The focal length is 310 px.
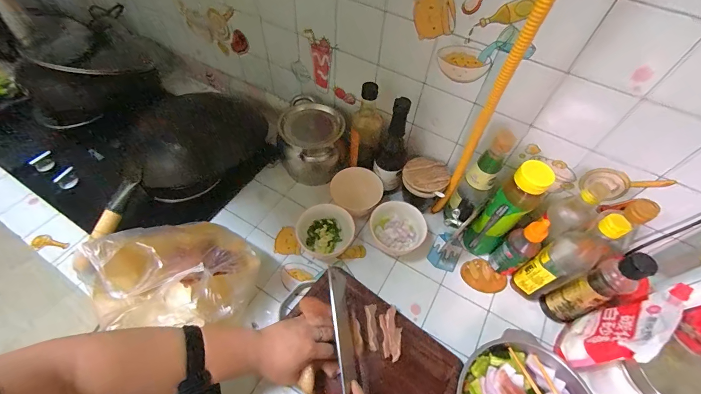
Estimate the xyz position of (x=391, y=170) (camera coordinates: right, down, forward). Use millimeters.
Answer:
(89, -58, 679)

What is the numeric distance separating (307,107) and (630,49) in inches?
21.96

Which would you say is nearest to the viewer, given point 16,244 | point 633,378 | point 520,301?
point 633,378

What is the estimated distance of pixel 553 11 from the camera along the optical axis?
1.340ft

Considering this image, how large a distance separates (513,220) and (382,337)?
0.309 metres

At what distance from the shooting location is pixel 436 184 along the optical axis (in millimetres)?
638

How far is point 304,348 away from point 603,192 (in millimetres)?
501

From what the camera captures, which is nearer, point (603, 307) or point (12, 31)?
point (603, 307)

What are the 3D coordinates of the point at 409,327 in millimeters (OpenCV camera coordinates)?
(104, 230, 549)

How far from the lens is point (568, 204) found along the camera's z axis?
0.541m

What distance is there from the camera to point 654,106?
42.0 cm

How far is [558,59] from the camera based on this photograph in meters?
0.439

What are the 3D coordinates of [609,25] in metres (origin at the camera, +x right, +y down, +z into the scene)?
(0.324, -0.214, 0.389)

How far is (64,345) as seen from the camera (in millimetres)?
309

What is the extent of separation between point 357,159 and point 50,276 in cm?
195.4

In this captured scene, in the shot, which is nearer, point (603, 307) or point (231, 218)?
point (603, 307)

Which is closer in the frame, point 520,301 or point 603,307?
point 603,307

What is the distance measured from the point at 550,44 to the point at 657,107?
0.165 m

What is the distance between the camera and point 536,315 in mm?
599

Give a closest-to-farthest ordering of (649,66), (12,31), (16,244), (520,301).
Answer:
(649,66)
(520,301)
(12,31)
(16,244)

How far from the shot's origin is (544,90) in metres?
0.475

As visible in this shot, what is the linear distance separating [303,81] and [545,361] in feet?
2.486

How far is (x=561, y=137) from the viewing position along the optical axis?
1.678ft
